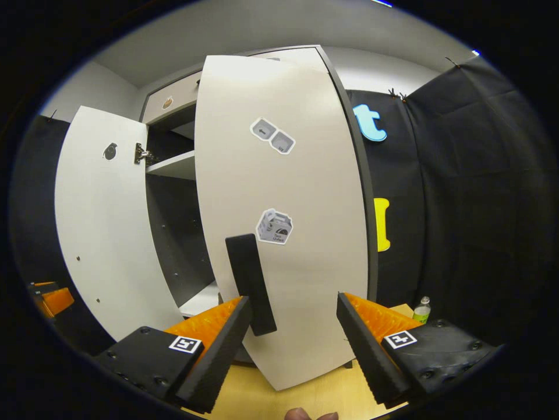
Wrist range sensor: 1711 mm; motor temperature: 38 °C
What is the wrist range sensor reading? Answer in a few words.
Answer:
1711 mm
Is point <245, 101> less than 20 cm out from the lens? Answer yes or no.
Answer:
No.
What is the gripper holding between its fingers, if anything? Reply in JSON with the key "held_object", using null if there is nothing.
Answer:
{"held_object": null}
depth from camera for the bottle seen at <422, 310>
Roughly is fine.
Answer:
41 cm.
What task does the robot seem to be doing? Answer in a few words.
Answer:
Opening or closing a cabinet door
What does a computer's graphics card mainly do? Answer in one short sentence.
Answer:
It processes and produces the images shown on the screen.
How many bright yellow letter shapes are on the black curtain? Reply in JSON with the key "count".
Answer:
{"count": 1}
